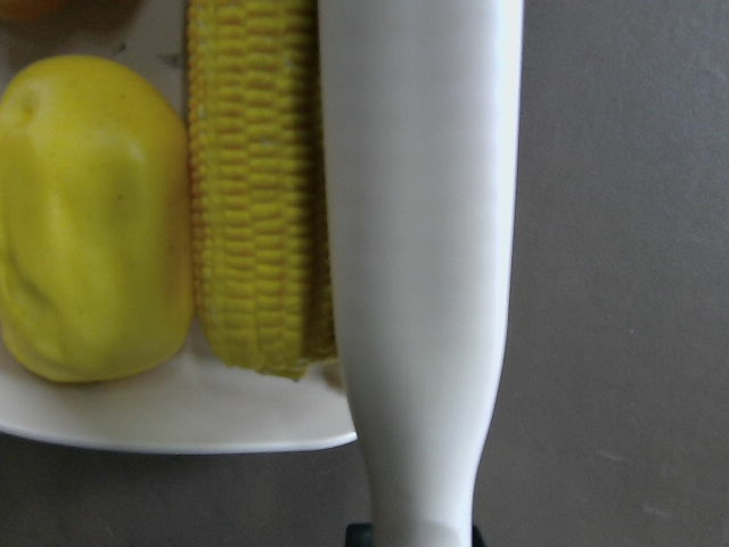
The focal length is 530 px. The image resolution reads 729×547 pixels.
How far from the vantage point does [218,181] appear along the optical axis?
122 millimetres

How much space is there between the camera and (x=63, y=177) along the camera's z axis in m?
0.135

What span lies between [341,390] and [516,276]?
7.8cm

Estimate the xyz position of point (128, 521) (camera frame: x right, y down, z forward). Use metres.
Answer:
(-0.100, 0.105, 0.220)

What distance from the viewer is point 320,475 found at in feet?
0.701

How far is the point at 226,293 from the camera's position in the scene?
0.410 ft

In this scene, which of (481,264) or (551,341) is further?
(551,341)

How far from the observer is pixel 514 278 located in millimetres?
195

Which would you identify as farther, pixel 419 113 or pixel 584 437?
pixel 584 437

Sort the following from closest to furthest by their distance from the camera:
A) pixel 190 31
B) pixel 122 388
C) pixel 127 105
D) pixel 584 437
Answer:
pixel 190 31, pixel 127 105, pixel 122 388, pixel 584 437

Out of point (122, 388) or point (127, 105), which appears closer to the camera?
point (127, 105)

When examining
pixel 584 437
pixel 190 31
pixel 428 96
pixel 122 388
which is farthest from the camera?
pixel 584 437

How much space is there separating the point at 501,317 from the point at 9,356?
16.3 cm

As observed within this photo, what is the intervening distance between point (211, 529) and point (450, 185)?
191mm

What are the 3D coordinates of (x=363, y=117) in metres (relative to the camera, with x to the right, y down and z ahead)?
(0.000, -0.030, 0.102)

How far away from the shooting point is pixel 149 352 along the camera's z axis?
16.0 centimetres

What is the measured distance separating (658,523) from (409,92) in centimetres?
21.3

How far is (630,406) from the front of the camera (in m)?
0.205

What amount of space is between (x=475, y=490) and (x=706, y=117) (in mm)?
163

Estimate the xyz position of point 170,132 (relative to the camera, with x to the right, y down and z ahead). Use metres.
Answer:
(-0.055, -0.039, 0.148)

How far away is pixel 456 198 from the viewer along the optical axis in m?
0.100

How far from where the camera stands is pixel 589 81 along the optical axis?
17.8 cm

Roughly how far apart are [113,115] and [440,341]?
10.4 cm
